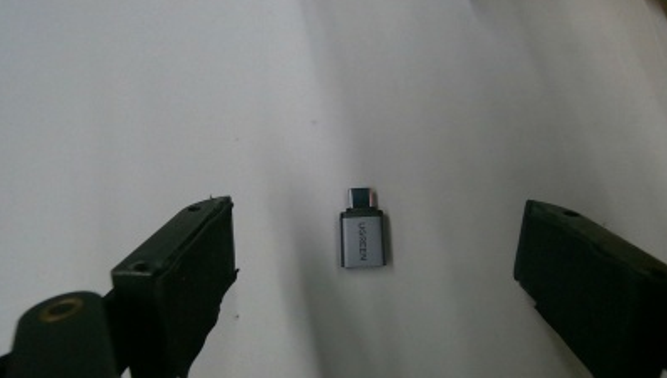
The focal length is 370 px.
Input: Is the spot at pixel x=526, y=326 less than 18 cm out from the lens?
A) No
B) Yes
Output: B)
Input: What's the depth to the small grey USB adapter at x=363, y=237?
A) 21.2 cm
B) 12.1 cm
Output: B)
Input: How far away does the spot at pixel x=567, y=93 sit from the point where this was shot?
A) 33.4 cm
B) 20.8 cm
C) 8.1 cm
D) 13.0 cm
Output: D)
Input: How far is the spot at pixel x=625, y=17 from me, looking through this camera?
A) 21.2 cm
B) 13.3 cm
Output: B)
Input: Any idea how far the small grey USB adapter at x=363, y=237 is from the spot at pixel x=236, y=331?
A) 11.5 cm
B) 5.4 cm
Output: B)
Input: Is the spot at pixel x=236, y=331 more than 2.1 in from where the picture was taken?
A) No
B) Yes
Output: B)
